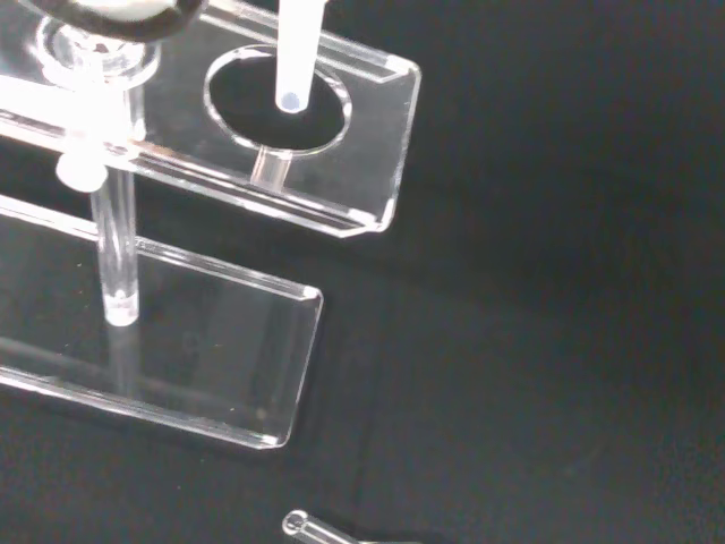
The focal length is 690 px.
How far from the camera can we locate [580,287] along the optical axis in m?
0.461

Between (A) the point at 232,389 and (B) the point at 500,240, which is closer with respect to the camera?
(A) the point at 232,389

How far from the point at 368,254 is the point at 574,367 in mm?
144

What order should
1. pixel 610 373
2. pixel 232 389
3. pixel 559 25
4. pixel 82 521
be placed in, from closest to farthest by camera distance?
pixel 82 521 < pixel 232 389 < pixel 610 373 < pixel 559 25

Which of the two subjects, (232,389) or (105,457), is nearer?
(105,457)

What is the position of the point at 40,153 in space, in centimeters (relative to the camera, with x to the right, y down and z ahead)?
(-18.9, -7.0, 40.5)

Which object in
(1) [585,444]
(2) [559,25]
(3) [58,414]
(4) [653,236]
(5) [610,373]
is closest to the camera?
(3) [58,414]

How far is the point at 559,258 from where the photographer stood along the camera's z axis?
0.469 meters

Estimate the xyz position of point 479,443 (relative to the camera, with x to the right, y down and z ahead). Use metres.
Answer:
(0.063, 0.094, 0.383)

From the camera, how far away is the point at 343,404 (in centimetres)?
37.4

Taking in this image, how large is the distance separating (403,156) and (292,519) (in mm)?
199

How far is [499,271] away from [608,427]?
115mm

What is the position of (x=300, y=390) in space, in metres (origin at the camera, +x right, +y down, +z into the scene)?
(-0.035, 0.063, 0.369)

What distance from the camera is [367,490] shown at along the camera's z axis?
1.158 ft

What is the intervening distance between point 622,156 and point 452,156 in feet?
0.478

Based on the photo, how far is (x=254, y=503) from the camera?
1.100 feet

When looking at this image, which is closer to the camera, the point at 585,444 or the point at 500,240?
the point at 585,444

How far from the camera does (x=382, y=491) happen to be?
355mm

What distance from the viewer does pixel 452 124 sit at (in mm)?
511

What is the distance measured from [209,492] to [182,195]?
0.177 metres

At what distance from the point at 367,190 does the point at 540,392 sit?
9.63 inches

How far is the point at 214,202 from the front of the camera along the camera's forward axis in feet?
1.379

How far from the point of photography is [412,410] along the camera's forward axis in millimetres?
382
